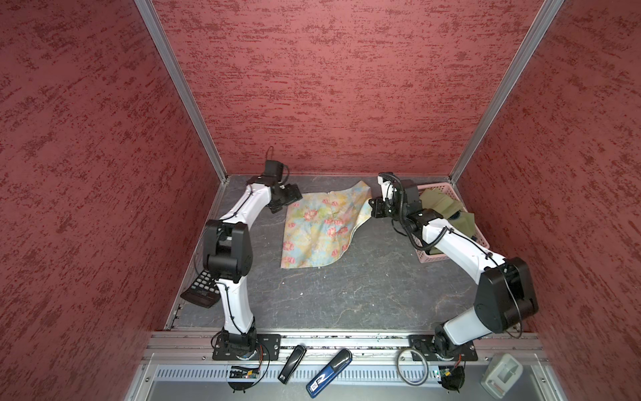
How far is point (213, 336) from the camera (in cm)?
76.6
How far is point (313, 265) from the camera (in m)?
0.923
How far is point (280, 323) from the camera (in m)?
0.798
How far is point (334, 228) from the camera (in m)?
1.024
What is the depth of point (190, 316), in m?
0.814
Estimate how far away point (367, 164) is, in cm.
121.9
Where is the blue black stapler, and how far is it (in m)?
(341, 361), 0.681 m
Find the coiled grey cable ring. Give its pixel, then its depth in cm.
(408, 348), 75.9 cm
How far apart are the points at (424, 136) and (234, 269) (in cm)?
95.4
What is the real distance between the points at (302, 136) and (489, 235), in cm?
90.3
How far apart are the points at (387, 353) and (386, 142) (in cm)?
82.7
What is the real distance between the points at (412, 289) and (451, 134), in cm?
69.9
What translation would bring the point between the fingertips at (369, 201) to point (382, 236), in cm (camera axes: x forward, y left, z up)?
13.6, -7.8, -14.7
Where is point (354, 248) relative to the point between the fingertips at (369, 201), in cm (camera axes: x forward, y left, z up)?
10.1, 4.4, -19.4
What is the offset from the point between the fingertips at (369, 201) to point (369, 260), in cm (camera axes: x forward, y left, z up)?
6.9, -1.1, -23.4
